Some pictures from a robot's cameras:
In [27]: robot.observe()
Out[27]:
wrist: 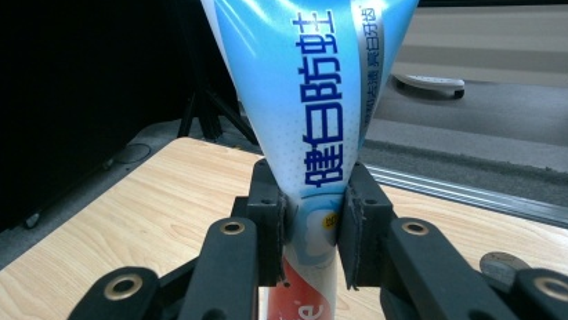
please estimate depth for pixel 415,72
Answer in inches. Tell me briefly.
Depth: 54.6 inches.

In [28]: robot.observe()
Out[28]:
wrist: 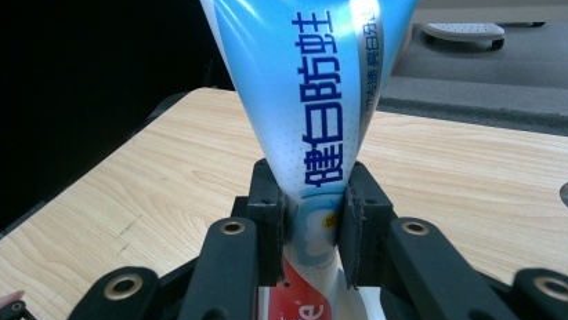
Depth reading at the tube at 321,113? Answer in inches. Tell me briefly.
Close to 2.9 inches.

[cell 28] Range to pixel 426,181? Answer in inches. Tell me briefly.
Roughly 11.9 inches from the viewpoint.

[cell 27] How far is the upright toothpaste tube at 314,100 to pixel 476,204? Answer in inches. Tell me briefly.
Somewhere around 51.9 inches.

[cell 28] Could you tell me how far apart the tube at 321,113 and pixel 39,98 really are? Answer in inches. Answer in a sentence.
It comes to 56.1 inches.

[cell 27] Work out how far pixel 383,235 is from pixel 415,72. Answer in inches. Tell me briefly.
About 58.8 inches apart.

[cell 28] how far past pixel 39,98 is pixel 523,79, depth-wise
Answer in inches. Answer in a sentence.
I'd say 11.0 inches.

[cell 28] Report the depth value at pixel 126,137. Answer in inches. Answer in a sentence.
Its depth is about 61.1 inches.

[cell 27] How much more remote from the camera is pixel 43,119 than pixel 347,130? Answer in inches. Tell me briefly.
Just about 44.2 inches.

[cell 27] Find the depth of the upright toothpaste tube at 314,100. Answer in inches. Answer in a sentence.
The depth is 2.8 inches.

